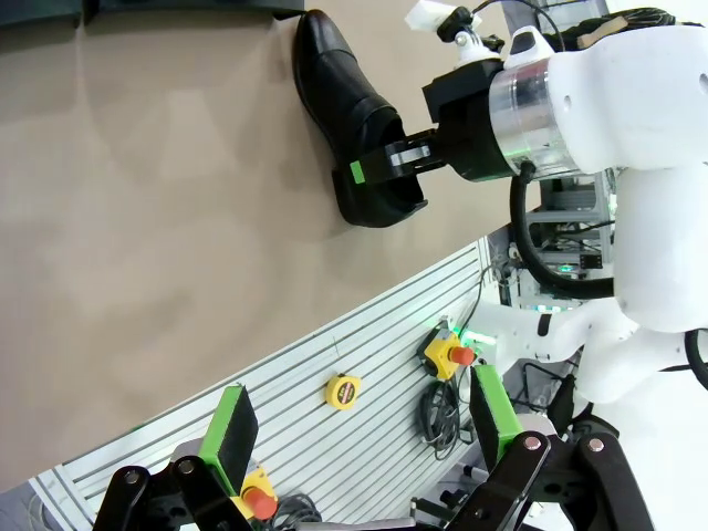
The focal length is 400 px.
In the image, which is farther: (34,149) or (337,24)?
(337,24)

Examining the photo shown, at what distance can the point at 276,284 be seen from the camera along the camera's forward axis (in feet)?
1.416

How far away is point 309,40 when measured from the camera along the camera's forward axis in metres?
0.410

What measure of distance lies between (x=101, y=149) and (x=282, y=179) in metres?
0.197

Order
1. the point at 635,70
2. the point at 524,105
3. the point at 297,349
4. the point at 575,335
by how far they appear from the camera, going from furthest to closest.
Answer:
1. the point at 575,335
2. the point at 297,349
3. the point at 524,105
4. the point at 635,70

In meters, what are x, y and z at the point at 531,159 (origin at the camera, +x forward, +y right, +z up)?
(0.256, 0.123, 0.078)

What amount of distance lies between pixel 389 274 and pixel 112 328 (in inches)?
14.19

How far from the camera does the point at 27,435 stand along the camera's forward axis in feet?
0.821

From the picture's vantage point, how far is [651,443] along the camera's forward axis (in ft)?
5.930

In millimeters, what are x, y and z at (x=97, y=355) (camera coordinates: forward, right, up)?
(304, -229, -75)

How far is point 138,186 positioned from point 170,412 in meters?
0.317

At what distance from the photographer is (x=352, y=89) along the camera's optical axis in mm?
409

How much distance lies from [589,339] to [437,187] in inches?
17.92

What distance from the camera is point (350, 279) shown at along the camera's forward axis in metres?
0.505

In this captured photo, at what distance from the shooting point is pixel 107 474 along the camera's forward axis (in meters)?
0.416

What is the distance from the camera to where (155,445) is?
0.466 m

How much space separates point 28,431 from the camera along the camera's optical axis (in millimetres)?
252

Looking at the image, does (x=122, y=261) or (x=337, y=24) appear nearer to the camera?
(x=122, y=261)

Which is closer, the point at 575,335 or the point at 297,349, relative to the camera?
the point at 297,349

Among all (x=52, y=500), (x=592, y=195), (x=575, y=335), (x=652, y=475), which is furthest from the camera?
(x=592, y=195)

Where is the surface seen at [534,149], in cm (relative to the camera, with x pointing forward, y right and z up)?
(24.8, 12.3, 8.3)

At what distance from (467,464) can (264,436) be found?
679mm
